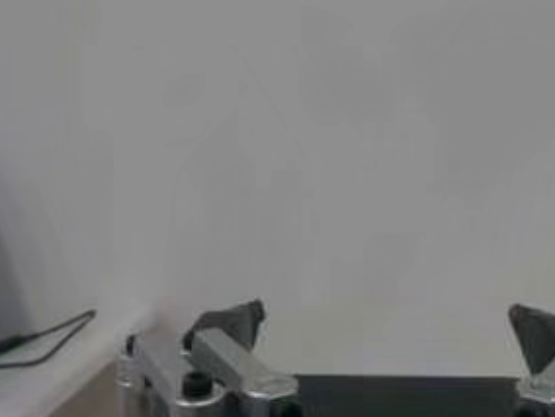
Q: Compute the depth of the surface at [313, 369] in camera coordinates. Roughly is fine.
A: 76 centimetres.
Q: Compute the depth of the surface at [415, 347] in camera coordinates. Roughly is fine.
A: 73 centimetres.
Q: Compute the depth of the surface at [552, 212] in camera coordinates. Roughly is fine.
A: 67 centimetres.
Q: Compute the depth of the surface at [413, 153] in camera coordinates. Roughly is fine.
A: 69 centimetres.
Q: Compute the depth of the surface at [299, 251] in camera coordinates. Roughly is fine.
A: 74 centimetres.
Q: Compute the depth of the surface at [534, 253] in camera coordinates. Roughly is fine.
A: 68 centimetres.
